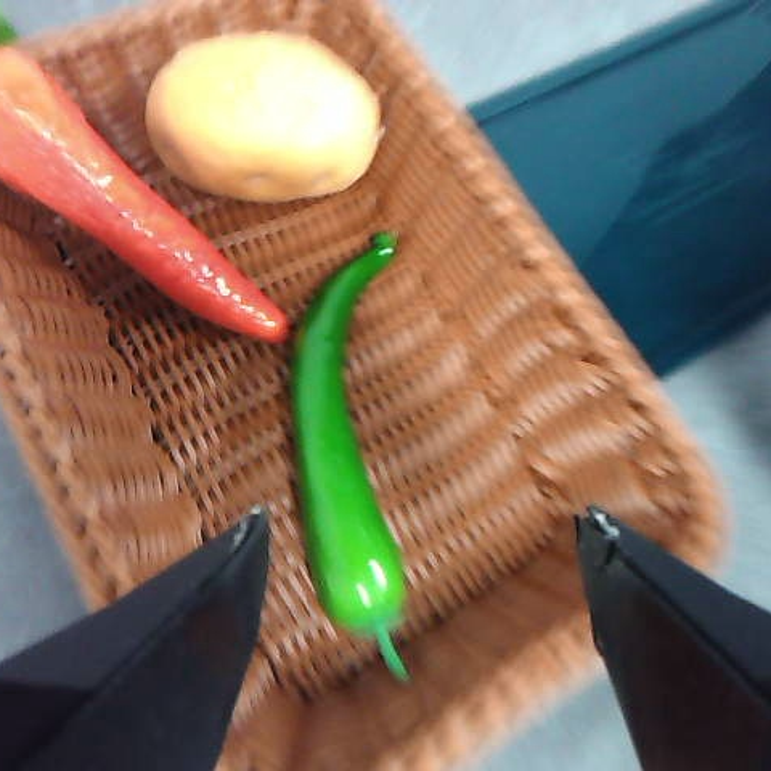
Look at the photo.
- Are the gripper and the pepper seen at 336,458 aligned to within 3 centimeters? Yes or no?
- No
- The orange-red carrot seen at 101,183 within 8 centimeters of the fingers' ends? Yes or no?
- No
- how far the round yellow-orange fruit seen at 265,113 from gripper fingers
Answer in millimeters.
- 199 millimeters
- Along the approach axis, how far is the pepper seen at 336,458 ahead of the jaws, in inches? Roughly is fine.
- 5 inches
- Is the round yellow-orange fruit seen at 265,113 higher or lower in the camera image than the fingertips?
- Higher
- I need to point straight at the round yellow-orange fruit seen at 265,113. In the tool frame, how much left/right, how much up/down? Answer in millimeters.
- Left: 60 millimeters / up: 72 millimeters
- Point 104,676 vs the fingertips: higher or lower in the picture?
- Lower
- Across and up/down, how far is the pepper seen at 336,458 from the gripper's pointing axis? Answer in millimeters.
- Left: 32 millimeters / down: 45 millimeters
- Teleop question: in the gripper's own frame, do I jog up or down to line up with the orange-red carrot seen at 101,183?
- Up
